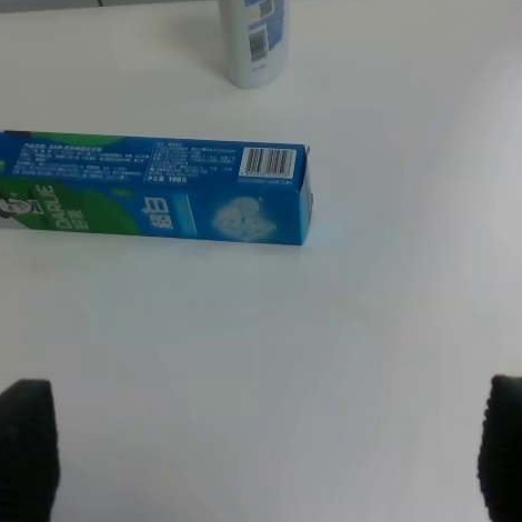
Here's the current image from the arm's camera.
> Checking alignment with the box at (x=62, y=182): does the arm go left or right? Use a full sentence.
Relative to my fingers, the box at (x=62, y=182) is on my left.
> How much further along its pointing direction must the tool tip go to reach the level of the box at (x=62, y=182)? Use a full sentence.
In the pointing direction, the distance still to close between the jaws and the box at (x=62, y=182) is 33.5 centimeters.
